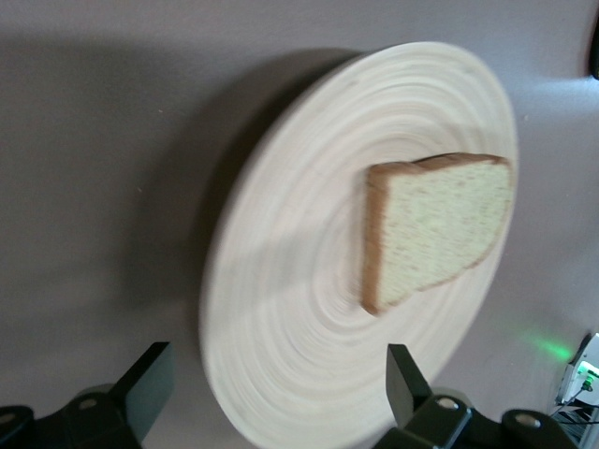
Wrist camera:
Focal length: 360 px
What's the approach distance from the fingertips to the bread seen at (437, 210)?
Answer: Approx. 0.118 m.
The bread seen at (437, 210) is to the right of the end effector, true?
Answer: Yep.
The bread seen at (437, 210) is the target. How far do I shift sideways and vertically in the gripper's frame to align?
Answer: 0.113 m right, then 0.066 m up.
